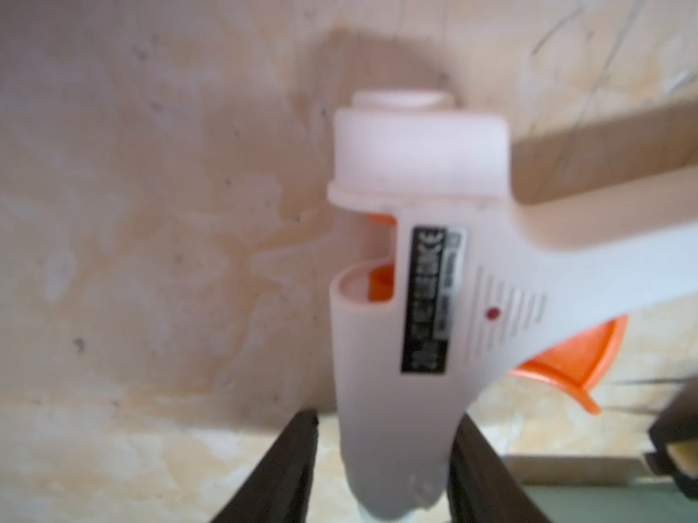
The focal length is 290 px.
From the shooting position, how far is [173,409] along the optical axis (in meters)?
0.10

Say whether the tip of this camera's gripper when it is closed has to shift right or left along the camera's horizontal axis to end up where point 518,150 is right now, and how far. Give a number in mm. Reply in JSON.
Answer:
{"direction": "right", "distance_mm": 27}

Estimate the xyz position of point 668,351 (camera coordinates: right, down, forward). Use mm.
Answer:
(95, 25, 78)

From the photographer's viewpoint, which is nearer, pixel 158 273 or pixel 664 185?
pixel 664 185

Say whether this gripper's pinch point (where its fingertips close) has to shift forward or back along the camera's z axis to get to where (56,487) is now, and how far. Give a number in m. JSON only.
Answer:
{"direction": "forward", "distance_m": 0.022}

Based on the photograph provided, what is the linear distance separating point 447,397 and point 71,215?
0.09m

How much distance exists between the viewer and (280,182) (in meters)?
0.07

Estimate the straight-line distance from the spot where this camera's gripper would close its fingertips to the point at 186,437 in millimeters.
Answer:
63

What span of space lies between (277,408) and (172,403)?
0.03m

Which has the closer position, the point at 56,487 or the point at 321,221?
the point at 321,221

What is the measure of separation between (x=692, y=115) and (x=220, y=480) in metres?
0.17

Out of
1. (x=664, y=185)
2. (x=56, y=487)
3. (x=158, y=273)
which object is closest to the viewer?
(x=664, y=185)

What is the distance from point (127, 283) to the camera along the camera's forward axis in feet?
0.27

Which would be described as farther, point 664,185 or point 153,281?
point 153,281

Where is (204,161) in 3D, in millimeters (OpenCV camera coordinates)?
(-31, -20, 67)

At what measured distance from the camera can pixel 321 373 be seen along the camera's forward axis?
0.09 m

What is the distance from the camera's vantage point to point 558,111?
5.6 cm

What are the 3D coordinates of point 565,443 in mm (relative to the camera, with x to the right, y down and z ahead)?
(74, 59, 95)

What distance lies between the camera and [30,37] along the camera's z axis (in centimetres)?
6.0

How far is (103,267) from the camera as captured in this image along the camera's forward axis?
7.9 cm

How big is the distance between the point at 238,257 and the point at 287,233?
1.4 cm

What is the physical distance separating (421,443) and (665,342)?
78 mm

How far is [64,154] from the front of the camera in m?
0.07

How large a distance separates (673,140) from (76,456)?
190mm

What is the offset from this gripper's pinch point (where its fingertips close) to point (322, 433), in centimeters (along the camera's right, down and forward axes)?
(-1.8, 0.4, 0.3)

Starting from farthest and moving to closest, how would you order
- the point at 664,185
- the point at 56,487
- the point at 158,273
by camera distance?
the point at 56,487
the point at 158,273
the point at 664,185

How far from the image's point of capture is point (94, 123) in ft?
0.21
